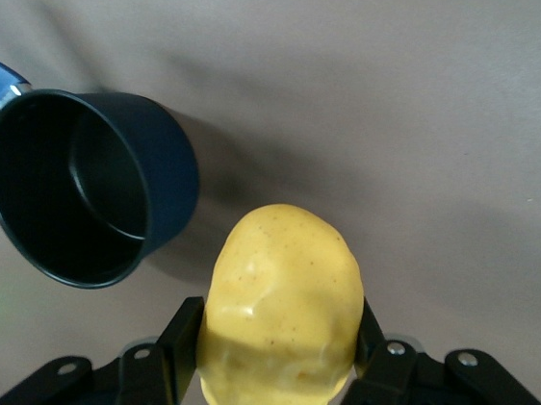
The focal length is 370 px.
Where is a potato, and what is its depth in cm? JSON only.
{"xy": [284, 306], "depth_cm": 12.6}
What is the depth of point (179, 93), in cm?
33.9
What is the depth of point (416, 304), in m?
0.33
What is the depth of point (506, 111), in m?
0.27
